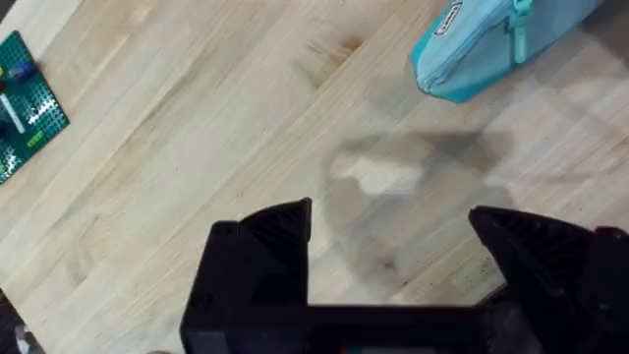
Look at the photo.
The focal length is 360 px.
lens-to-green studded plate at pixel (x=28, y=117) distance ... 514 mm
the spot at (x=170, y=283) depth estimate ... 476 mm
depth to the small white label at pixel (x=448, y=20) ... 334 mm
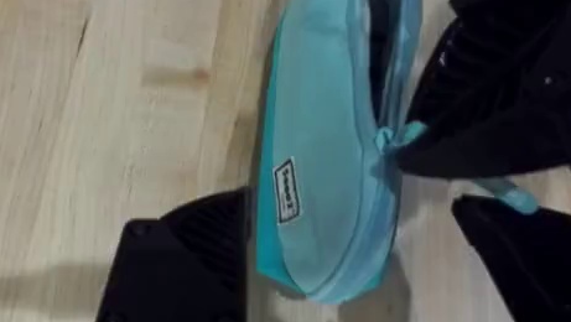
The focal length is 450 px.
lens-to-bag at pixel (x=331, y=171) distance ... 227 mm
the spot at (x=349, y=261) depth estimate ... 214 mm
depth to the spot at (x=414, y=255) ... 324 mm
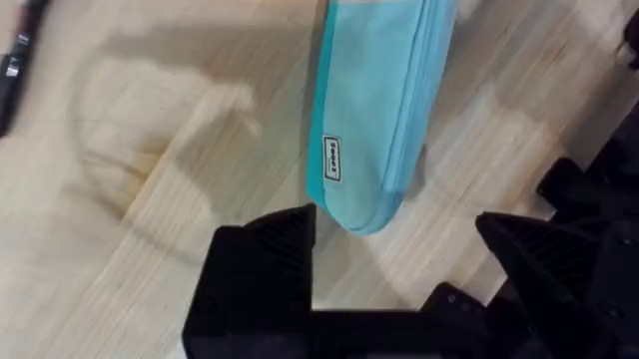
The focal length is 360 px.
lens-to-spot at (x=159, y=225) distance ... 294 mm
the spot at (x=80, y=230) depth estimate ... 280 mm
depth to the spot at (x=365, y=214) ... 235 mm
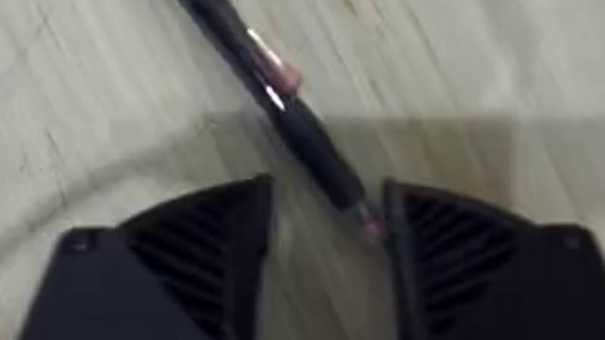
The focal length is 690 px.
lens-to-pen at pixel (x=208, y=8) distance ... 203 mm
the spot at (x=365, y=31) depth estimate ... 209 mm
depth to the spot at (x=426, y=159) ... 210 mm
